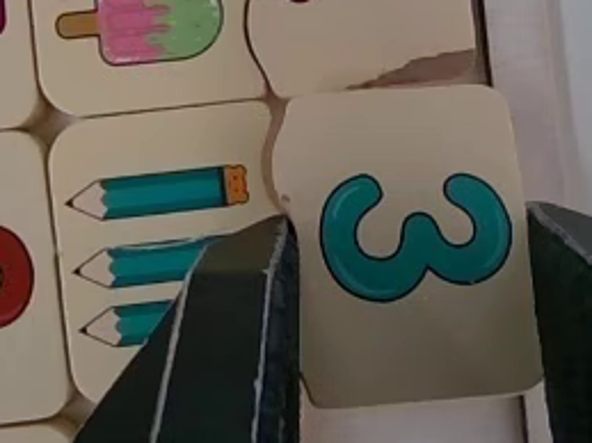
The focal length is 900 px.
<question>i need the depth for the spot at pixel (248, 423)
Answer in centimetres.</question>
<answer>I'd say 6.7 centimetres.</answer>
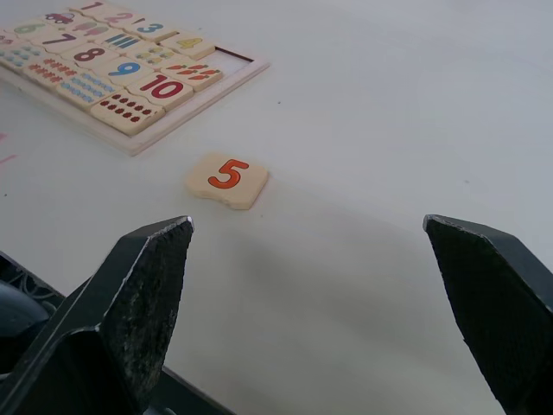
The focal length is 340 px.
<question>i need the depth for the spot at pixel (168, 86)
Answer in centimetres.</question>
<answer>I'd say 21.5 centimetres.</answer>
